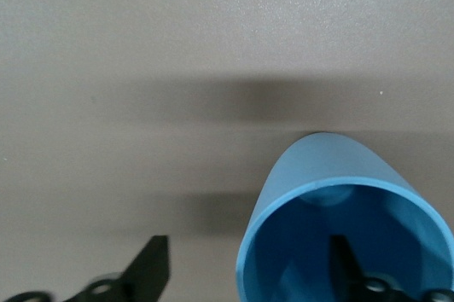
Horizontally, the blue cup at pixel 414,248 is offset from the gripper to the right.
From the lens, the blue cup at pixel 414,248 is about 0.15 metres away.
